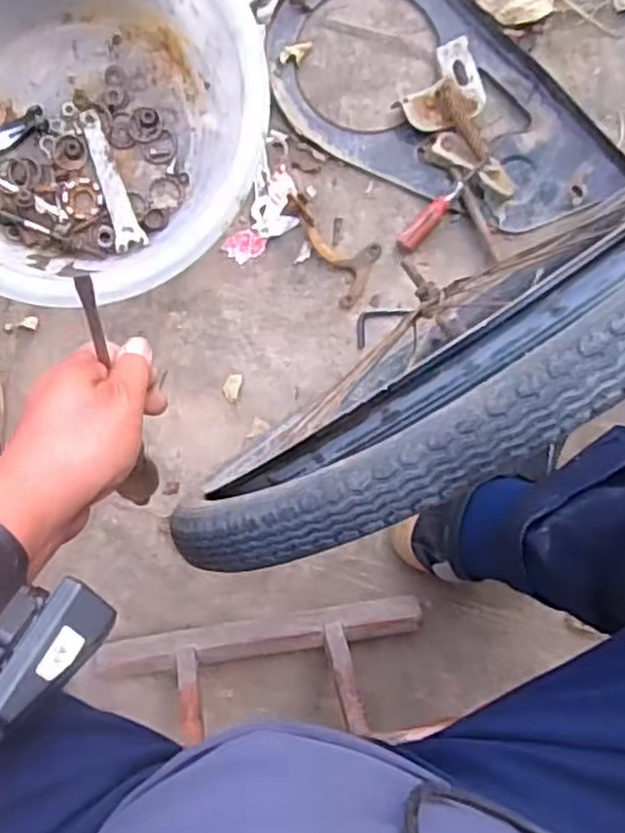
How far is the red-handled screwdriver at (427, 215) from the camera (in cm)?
73.8
